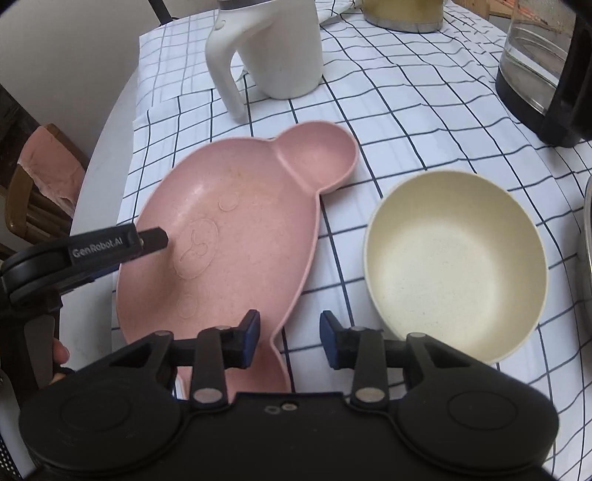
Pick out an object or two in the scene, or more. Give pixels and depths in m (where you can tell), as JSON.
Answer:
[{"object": "cream bowl", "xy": [455, 259], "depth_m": 0.175}, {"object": "white mug", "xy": [266, 48], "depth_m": 0.211}, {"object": "glass kettle", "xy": [544, 63]}, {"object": "pink bear-shaped plate", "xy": [241, 222], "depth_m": 0.223}]

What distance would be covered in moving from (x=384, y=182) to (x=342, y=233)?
0.06 m

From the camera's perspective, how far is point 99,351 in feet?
0.70

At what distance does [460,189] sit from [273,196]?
0.14 meters

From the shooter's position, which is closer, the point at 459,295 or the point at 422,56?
the point at 459,295

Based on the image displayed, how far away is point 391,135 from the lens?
0.746ft

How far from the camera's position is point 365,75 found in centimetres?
26.8

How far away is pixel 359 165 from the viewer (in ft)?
0.73

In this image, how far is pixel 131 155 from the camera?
313 mm

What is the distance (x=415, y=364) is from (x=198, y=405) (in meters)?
0.06

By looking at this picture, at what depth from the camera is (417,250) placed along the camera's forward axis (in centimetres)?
18.6

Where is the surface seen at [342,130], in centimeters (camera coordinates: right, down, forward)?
(4.1, -9.5, 20.2)

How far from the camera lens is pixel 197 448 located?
0.04 meters

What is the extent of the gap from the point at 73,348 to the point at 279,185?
0.941ft

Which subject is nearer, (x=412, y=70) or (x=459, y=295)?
(x=459, y=295)

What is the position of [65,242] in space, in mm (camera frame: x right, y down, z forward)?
(-108, -4, 99)

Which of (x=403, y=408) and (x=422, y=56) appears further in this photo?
(x=422, y=56)

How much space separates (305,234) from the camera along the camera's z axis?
0.18 m
